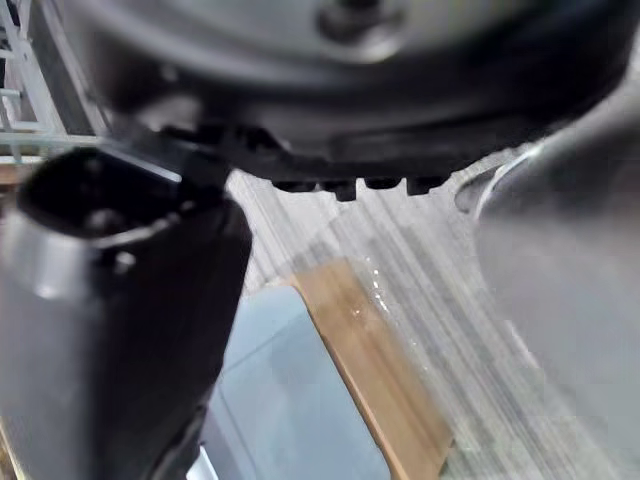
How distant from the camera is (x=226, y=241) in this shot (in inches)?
2.44

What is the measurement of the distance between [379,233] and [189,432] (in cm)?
72.3

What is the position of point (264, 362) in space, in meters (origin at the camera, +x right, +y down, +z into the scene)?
(-0.113, 0.211, 0.543)

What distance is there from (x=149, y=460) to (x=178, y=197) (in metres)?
0.06

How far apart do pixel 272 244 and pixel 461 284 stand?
61.0 cm

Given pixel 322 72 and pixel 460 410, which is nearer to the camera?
pixel 322 72

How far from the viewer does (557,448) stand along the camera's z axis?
0.63 meters

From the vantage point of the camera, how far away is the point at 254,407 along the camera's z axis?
19.32 inches

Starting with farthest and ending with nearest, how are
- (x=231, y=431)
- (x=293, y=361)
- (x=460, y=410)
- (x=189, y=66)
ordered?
(x=460, y=410), (x=293, y=361), (x=231, y=431), (x=189, y=66)

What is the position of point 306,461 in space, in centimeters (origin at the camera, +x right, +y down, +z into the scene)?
(-3.7, 37.4, 52.3)

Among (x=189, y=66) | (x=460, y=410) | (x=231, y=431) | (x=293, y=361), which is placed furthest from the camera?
(x=460, y=410)

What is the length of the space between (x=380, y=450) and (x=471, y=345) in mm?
307

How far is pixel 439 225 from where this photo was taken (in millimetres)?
677

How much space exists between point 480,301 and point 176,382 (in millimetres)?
709

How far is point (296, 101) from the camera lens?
0.05 m

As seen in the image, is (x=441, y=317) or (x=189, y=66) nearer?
(x=189, y=66)

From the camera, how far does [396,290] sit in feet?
2.57

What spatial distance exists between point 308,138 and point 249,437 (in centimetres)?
52.9

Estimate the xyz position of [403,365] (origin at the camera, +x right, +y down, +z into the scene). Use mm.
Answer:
(198, 315, 792)

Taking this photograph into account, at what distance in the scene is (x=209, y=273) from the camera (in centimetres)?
6.1

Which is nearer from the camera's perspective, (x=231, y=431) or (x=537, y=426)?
(x=231, y=431)

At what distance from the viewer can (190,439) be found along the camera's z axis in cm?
7.5

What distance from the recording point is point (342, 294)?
2.508 feet
